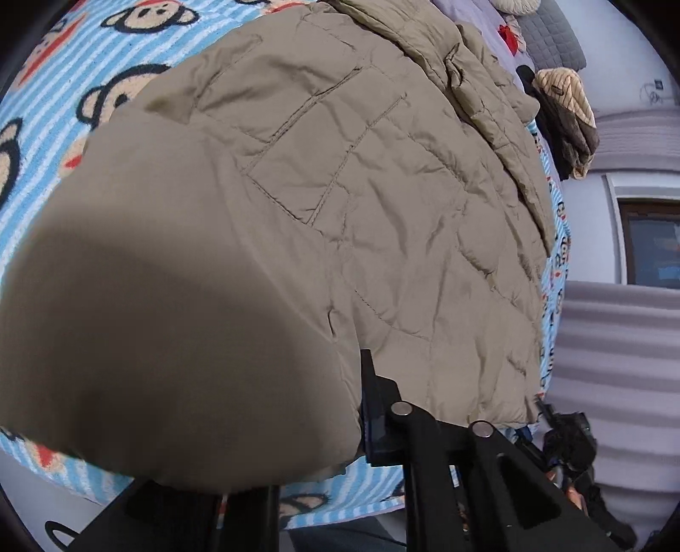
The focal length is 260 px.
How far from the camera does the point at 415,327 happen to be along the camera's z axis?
0.146 m

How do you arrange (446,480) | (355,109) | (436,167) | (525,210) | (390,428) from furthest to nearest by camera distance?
(525,210) > (436,167) > (355,109) > (390,428) > (446,480)

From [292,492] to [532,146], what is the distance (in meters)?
0.546

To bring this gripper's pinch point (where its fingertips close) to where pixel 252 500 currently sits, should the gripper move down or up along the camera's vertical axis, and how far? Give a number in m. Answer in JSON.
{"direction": "down", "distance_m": 0.020}

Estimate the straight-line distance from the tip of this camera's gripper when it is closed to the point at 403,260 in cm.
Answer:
6.2

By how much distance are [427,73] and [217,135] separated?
21.8 cm

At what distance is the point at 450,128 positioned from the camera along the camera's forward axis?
17.8 cm

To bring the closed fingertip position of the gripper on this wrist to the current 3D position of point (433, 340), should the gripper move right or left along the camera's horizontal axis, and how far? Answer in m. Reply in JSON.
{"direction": "right", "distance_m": 0.057}

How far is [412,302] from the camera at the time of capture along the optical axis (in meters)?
0.145

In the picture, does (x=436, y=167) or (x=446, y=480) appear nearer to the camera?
(x=446, y=480)

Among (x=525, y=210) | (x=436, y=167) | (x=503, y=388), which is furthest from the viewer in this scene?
(x=525, y=210)

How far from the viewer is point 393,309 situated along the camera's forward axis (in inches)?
5.40

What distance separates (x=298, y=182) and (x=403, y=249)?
68mm

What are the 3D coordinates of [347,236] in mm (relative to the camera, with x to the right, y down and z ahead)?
(2, -25, 122)

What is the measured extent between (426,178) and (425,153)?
0.069 ft

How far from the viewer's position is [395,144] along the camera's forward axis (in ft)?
0.484

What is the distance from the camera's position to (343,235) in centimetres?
12.0

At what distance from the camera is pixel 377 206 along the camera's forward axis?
0.136 m

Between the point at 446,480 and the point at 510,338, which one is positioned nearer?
the point at 446,480

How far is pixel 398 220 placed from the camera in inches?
5.63

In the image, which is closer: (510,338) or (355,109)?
(355,109)

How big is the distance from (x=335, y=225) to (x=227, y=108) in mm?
78

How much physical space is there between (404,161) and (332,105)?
5.9 centimetres

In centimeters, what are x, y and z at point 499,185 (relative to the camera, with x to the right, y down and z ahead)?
(18.2, -12.1, 24.8)

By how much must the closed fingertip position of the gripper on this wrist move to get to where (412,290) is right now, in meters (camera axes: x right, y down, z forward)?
(0.039, -0.035, 0.014)

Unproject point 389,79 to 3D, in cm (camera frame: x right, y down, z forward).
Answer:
(3.5, -15.8, 14.8)

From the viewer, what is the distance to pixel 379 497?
15.3 cm
